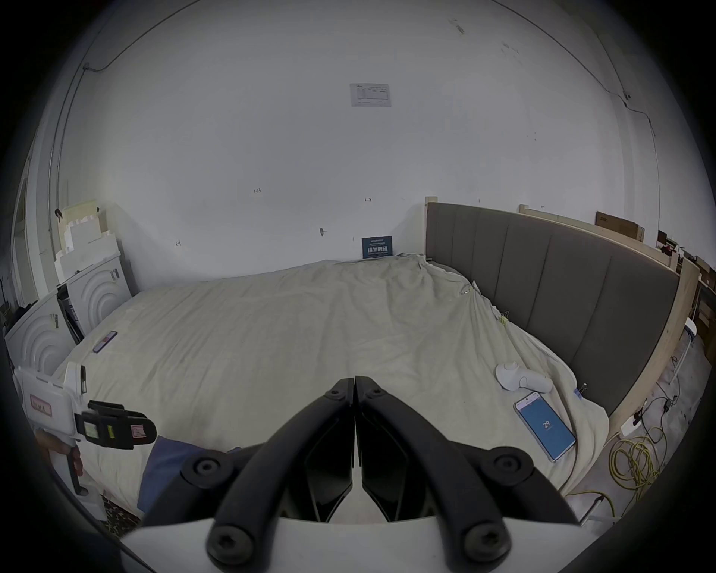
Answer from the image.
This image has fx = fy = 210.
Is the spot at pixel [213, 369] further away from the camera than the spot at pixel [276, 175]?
no

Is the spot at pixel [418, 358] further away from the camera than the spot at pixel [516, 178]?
no

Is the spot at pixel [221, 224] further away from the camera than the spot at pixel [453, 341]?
yes

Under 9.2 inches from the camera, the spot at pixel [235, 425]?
no

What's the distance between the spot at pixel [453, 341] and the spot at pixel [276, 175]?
Measured in 3D, the distance from the spot at pixel [453, 341] to the spot at pixel [276, 175] is 44.7 inches.

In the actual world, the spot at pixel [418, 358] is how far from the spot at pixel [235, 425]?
The spot at pixel [418, 358] and the spot at pixel [235, 425] are 16.3 inches apart.

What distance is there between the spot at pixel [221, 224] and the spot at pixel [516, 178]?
The straight-line distance between the spot at pixel [221, 224] and the spot at pixel [516, 178] is 78.6 inches.

